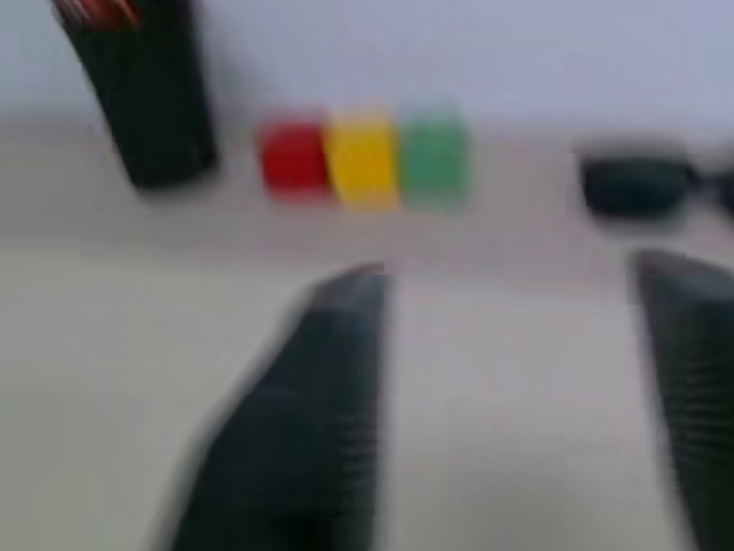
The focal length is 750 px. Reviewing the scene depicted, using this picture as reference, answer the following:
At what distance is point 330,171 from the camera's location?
1.591 ft

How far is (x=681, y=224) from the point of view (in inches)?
15.05

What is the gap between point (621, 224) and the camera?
39.1 cm

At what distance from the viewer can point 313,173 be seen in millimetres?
488

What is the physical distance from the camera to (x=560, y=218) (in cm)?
40.3

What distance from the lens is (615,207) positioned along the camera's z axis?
1.325ft

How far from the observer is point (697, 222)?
382 millimetres
